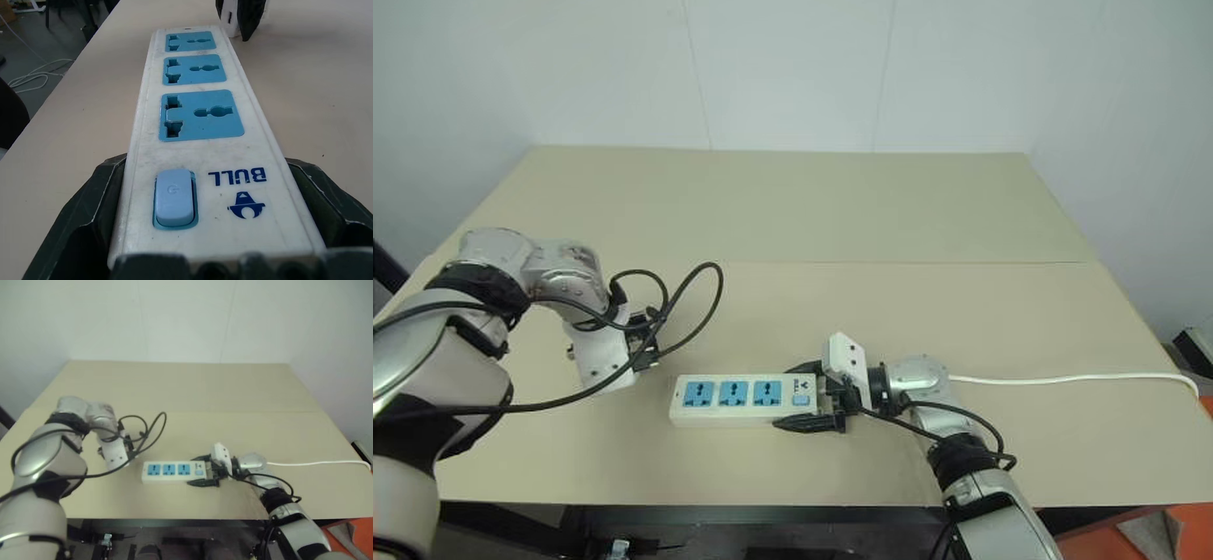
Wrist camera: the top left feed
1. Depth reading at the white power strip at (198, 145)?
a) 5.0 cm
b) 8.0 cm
b
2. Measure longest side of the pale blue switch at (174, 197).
1.6 cm
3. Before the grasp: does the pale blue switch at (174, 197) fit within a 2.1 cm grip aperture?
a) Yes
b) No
a
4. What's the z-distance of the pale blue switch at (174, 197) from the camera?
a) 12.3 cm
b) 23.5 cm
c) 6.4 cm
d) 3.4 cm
c
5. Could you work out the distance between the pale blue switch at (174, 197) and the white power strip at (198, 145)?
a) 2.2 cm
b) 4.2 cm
a
